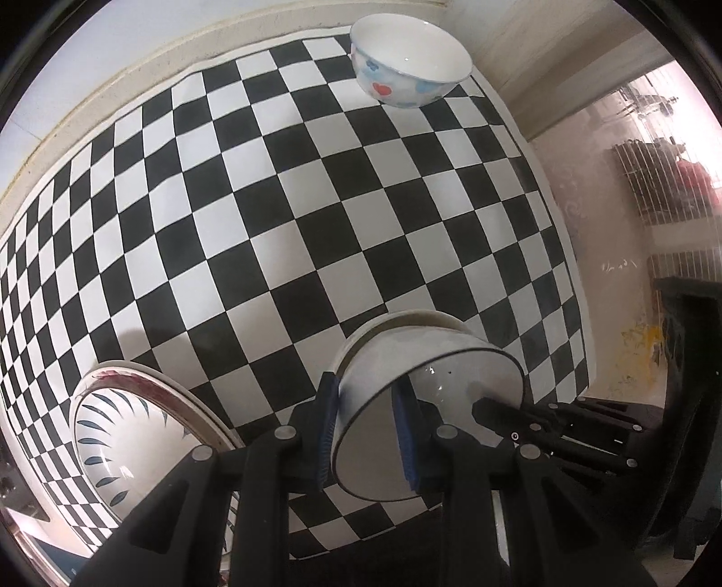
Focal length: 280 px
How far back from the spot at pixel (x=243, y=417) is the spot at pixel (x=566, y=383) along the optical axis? 0.062 m
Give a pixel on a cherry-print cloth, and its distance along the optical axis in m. I don't see a cherry-print cloth.
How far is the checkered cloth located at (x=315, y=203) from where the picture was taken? 0.201 m
